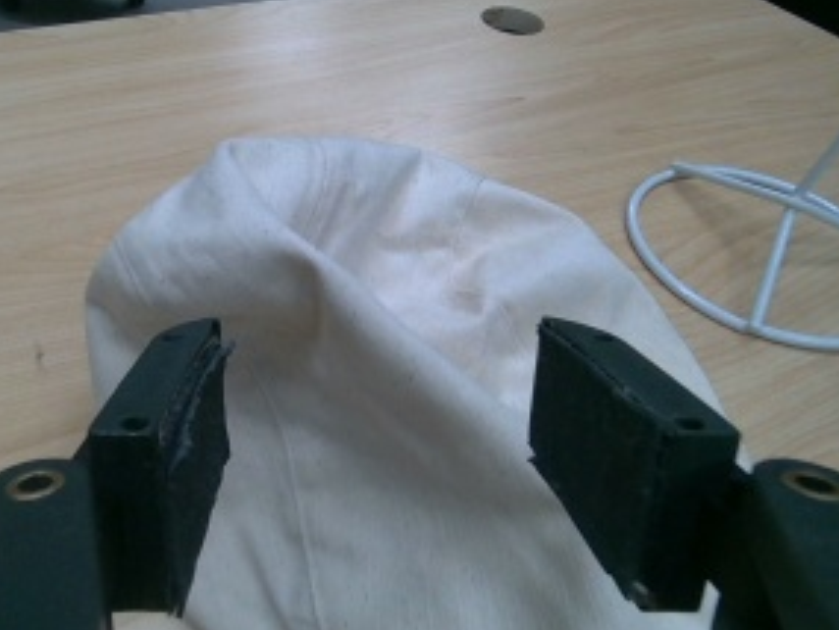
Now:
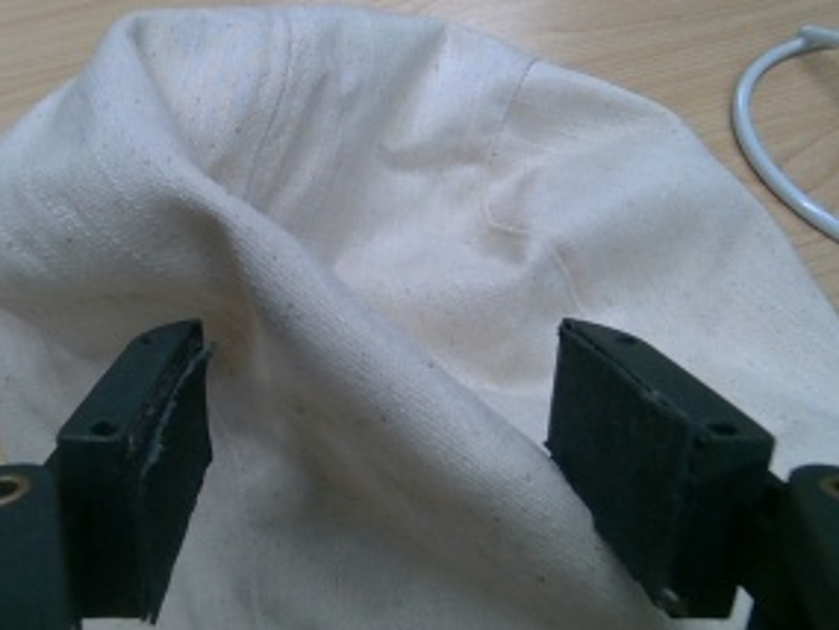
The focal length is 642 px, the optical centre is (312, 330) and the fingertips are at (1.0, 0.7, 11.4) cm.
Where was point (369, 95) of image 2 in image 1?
[373, 198]
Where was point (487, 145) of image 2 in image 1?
[452, 235]
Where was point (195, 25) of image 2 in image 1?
[265, 148]
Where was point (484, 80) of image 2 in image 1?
[449, 191]
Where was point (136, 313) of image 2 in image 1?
[234, 329]
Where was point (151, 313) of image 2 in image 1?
[247, 330]
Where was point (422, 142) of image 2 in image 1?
[406, 232]
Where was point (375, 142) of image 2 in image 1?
[374, 231]
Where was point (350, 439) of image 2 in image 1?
[385, 404]
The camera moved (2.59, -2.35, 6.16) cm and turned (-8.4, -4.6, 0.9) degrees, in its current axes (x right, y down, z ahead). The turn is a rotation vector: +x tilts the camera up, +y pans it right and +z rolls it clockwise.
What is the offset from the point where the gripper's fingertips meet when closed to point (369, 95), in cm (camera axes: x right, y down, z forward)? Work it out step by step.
Same point in image 1: (373, 198)
Lens distortion: small
With the camera's turn undone = (373, 198) rotated by (8.4, 4.6, -0.9) degrees = (426, 93)
Disparity in x = 426 - 369 = 57 px
Pixels from centre = 426 - 312 = 114 px
Depth = (focal length * move right - pixels from centre * move ahead) / disparity = (642 * 2.59 - 114 * 6.16) / 57 = (1662.78 - 702.24) / 57 = 960.54 / 57 = 16.9 cm
Right of the camera = (x - centre x) * depth / focal length = (369 - 312) * 16.9 / 642 = 1.5 cm
Down from the camera = (y - centre y) * depth / focal length = (95 - 330) * 16.9 / 642 = -6.2 cm
From the fingertips = (right, down, depth) - fingertips = (1.5, -6.2, 16.9) - (1.0, 0.7, 11.4) = (0.5, -6.9, 5.5) cm
Would closing now pinch that exact spot? no
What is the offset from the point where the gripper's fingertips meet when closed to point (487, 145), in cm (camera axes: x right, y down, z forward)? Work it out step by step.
Same point in image 1: (452, 235)
Lens distortion: small
With the camera's turn undone = (452, 235) rotated by (8.4, 4.6, -0.9) degrees = (511, 130)
Disparity in x = 511 - 487 = 24 px
Pixels from centre = 511 - 312 = 199 px
Depth = (focal length * move right - pixels from centre * move ahead) / disparity = (642 * 2.59 - 199 * 6.16) / 24 = (1662.78 - 1225.84) / 24 = 436.94 / 24 = 18.2 cm
Right of the camera = (x - centre x) * depth / focal length = (487 - 312) * 18.2 / 642 = 5.0 cm
Down from the camera = (y - centre y) * depth / focal length = (145 - 330) * 18.2 / 642 = -5.2 cm
From the fingertips = (right, down, depth) - fingertips = (5.0, -5.2, 18.2) - (1.0, 0.7, 11.4) = (4.0, -5.9, 6.8) cm
Would closing now pinch that exact spot? no
